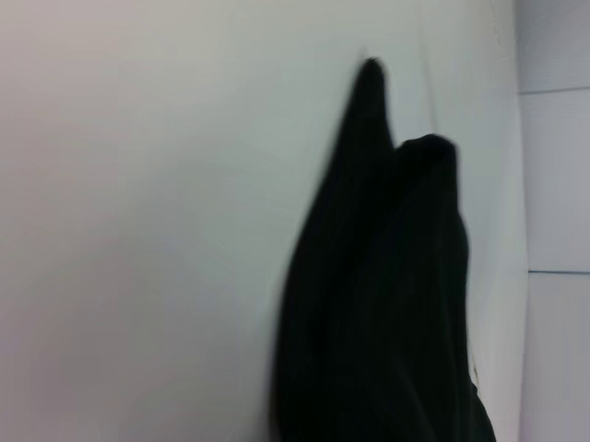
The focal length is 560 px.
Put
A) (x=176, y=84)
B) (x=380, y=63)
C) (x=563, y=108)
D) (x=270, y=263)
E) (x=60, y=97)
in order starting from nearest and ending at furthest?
1. (x=60, y=97)
2. (x=176, y=84)
3. (x=270, y=263)
4. (x=380, y=63)
5. (x=563, y=108)

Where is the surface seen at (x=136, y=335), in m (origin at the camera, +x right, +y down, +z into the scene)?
(-0.032, 0.024, 0.119)

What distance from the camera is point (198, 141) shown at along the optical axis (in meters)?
0.14

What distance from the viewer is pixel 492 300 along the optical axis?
64.1 centimetres

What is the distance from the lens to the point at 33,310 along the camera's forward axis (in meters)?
0.10

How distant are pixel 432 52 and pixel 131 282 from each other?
298 mm

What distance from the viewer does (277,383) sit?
173 millimetres

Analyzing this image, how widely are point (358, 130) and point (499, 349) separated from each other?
55.8 centimetres

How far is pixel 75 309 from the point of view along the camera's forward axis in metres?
0.10

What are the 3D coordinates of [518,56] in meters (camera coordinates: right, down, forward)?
(0.372, -0.273, 0.918)

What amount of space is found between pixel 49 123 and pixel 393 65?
0.701 feet

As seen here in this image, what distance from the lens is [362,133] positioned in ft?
0.76

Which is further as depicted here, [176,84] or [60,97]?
[176,84]

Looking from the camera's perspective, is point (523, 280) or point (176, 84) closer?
point (176, 84)

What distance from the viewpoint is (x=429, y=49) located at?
349mm

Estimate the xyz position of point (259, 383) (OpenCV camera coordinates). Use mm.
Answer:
(-8, 46, 163)

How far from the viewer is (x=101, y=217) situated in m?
0.11

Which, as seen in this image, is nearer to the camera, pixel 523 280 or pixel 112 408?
pixel 112 408

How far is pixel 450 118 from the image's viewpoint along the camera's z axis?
0.41 meters

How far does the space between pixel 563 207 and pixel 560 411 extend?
14.56 inches

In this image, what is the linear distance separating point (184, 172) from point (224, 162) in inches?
0.67

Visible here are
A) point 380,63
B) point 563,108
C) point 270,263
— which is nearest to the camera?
point 270,263

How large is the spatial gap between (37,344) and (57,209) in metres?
0.02
